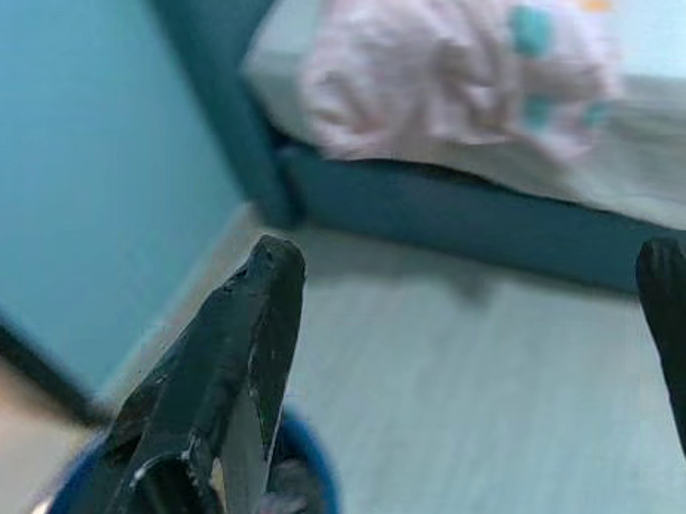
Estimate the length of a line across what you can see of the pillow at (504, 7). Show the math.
Actual span ~ 30.6 cm
Opposite edges: (328, 7), (611, 7)
Span in the image = 611 - 328 = 283 px
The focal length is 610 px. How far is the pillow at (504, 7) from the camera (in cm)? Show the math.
Distance = focal length * actual span / span in the image = 610 * 30.6 / 283 = 66.0 cm
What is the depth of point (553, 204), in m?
0.868
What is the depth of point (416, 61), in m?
0.653
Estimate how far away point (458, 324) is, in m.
0.992
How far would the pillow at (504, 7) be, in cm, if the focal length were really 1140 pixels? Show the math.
Distance = focal length * actual span / span in the image = 1140 * 30.6 / 283 = 123.3 cm
